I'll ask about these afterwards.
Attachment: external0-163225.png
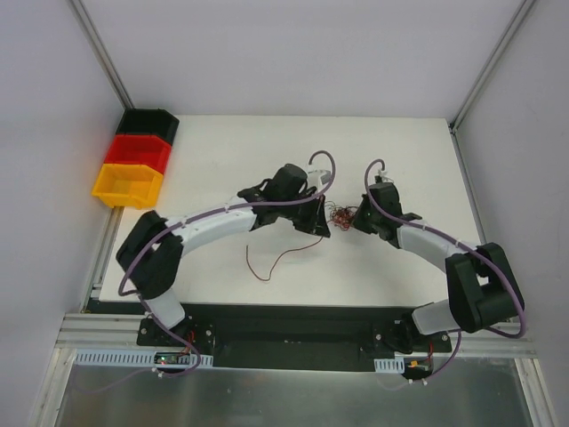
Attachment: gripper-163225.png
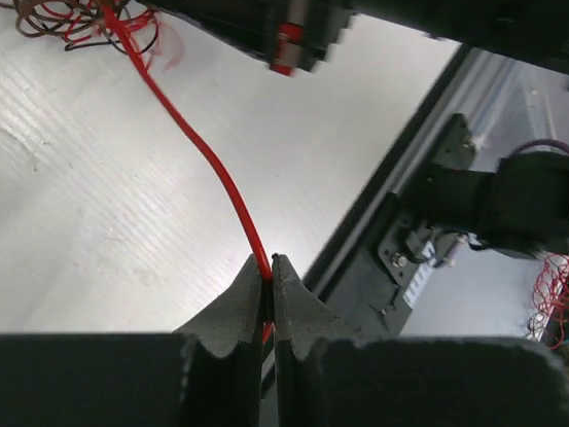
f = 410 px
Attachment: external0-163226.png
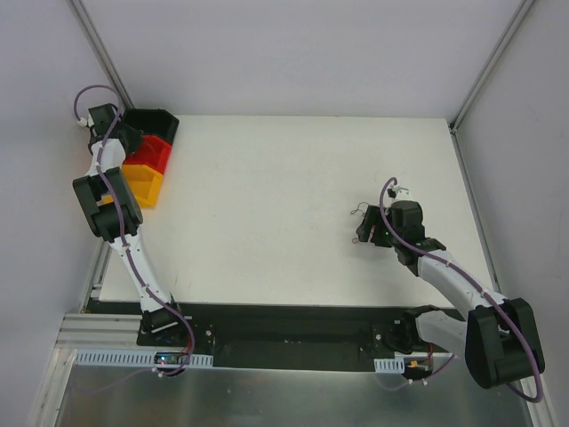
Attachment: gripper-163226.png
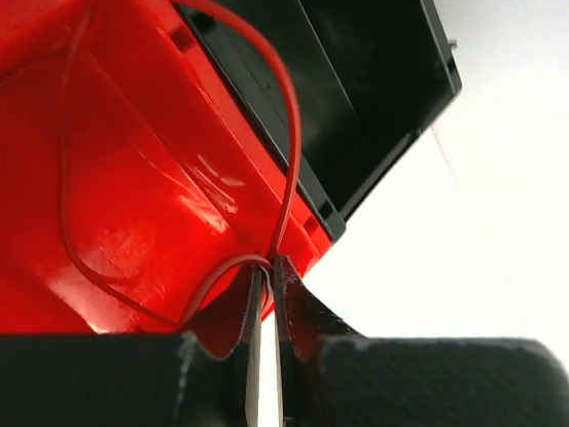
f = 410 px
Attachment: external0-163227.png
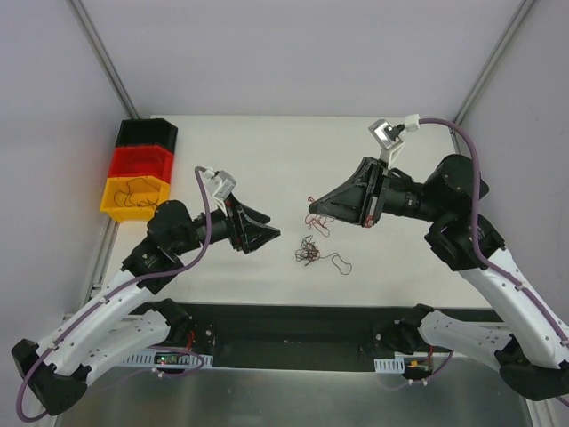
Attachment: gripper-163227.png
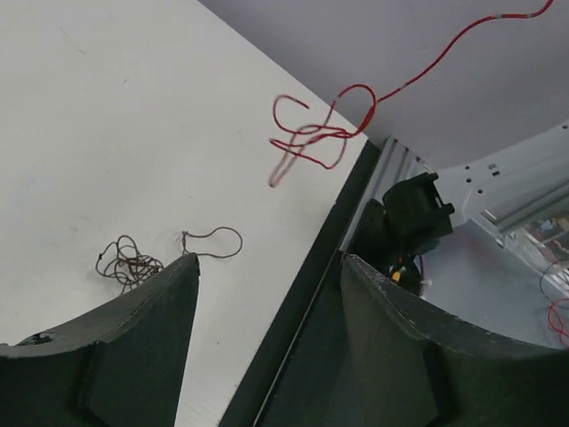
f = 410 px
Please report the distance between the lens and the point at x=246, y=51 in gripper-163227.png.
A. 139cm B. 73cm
B. 73cm
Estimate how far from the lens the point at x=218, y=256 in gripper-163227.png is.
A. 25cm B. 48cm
B. 48cm
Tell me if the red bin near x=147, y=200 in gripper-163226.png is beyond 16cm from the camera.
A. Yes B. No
A. Yes
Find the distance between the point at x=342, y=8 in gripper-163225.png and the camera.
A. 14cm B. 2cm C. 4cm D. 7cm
A. 14cm
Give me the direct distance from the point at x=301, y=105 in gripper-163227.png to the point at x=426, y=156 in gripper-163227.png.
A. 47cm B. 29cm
B. 29cm
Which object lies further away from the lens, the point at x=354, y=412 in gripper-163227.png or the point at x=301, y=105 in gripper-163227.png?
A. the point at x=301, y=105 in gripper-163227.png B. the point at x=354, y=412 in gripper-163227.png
A. the point at x=301, y=105 in gripper-163227.png
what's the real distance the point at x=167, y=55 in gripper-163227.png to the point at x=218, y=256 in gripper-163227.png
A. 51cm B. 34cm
B. 34cm
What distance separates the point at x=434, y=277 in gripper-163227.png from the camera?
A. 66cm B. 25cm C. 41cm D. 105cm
A. 66cm
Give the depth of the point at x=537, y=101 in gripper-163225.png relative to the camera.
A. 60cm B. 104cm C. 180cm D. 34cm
A. 60cm
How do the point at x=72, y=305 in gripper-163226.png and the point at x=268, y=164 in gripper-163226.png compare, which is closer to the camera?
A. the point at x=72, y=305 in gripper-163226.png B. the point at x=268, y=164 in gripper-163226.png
B. the point at x=268, y=164 in gripper-163226.png
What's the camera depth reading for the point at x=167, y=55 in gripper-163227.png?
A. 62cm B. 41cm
A. 62cm
